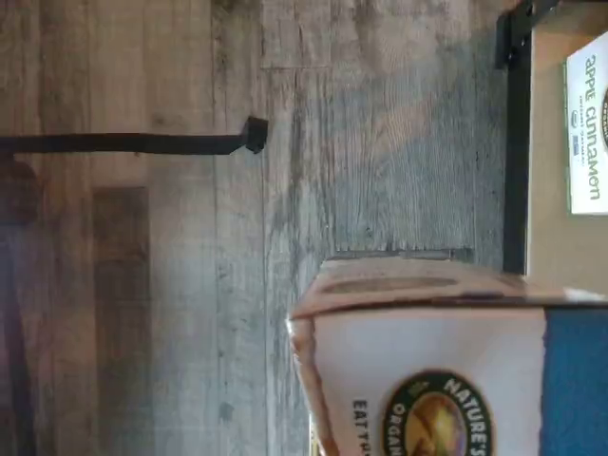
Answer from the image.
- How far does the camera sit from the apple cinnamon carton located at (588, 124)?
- About 41.8 centimeters.
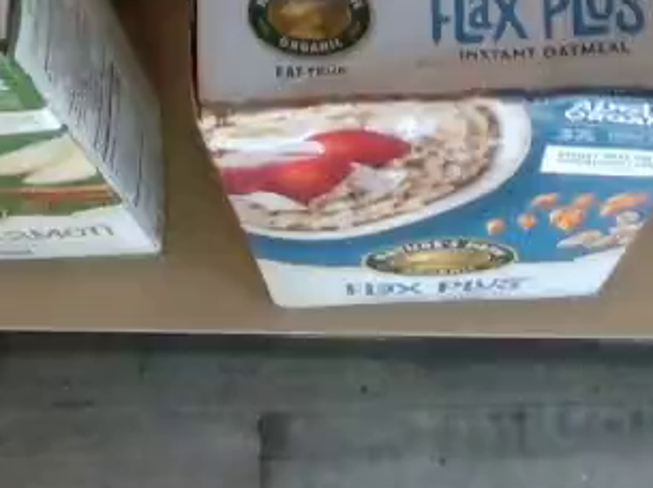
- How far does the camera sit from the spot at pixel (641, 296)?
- About 49.6 centimeters.
